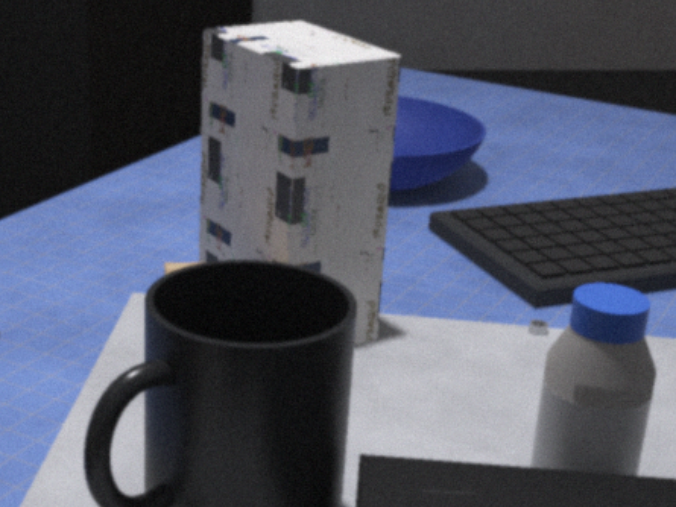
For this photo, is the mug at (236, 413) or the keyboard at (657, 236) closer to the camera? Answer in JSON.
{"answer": "mug"}
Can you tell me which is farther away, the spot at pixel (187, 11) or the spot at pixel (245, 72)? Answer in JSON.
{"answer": "spot at pixel (187, 11)"}
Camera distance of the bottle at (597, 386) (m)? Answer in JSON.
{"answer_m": 0.490}
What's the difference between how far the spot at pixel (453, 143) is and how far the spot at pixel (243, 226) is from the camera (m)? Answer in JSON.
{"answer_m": 0.306}
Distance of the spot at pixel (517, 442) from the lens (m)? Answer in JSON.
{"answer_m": 0.575}
